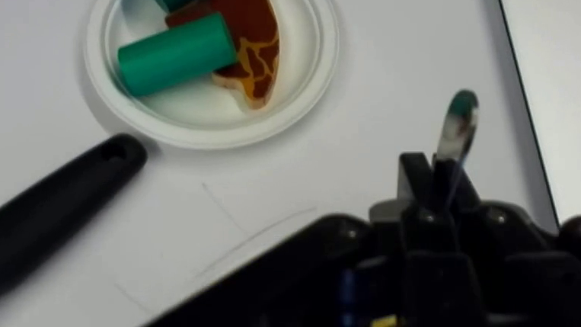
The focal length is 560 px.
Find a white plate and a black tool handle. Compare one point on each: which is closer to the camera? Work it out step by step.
White plate: pixel (194, 117), depth ≈ 32.9 cm
Black tool handle: pixel (14, 238), depth ≈ 27.0 cm
Depths: 27.0 < 32.9
Closer to the camera: black tool handle
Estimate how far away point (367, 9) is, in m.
0.380
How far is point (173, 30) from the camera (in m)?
0.315
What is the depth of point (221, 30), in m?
0.309
